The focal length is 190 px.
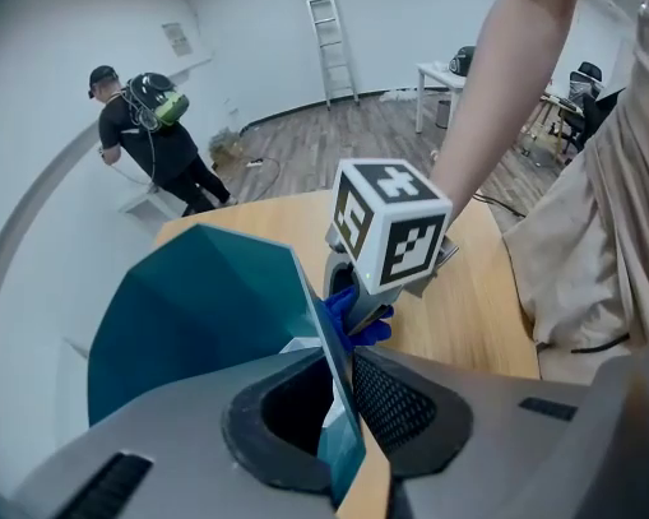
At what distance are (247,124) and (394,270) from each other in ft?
14.28

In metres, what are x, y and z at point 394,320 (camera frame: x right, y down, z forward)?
(0.131, 0.117, 0.342)

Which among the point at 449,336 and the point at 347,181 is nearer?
the point at 347,181

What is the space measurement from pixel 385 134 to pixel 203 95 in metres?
2.86

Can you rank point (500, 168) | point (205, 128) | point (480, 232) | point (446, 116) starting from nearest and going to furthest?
1. point (480, 232)
2. point (500, 168)
3. point (446, 116)
4. point (205, 128)

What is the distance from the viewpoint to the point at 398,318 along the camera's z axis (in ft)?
1.12

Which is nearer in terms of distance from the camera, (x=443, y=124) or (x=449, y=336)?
(x=449, y=336)

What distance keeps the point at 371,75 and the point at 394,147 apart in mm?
2001

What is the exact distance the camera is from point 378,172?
13.0cm

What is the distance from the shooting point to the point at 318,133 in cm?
239.0

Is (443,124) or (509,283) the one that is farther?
(443,124)

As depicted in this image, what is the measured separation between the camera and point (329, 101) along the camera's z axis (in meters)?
2.79

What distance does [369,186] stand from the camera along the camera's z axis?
118 millimetres

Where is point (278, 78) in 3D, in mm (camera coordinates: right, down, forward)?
(-848, -3048, 2509)

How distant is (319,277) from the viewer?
1.401ft

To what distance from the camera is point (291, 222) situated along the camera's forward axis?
20.86 inches

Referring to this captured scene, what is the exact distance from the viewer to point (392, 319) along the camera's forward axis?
345 millimetres

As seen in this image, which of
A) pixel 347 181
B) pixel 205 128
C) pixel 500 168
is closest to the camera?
pixel 347 181

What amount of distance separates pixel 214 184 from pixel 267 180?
57.4cm

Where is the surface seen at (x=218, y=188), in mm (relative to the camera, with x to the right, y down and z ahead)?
(-1108, -730, 1825)

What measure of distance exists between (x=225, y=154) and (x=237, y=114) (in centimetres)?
120.1

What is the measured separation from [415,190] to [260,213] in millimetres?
539

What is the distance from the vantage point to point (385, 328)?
0.873 feet
